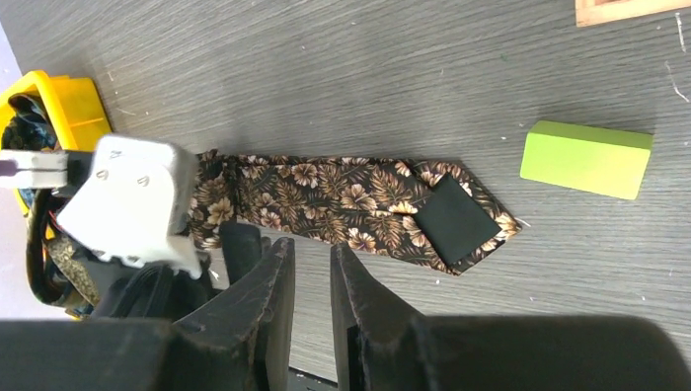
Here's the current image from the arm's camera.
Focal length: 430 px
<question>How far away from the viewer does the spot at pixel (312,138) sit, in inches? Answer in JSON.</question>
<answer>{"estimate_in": 12.6}</answer>
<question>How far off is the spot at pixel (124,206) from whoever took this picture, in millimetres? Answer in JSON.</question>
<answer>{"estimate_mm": 180}</answer>
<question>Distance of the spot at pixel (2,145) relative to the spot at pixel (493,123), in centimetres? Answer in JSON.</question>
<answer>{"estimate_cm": 61.5}</answer>
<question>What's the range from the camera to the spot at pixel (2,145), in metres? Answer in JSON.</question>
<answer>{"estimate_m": 0.537}</answer>
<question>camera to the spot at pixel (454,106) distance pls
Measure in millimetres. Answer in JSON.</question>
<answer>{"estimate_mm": 252}</answer>
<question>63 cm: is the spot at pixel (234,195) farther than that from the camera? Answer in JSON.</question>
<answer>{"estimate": false}</answer>
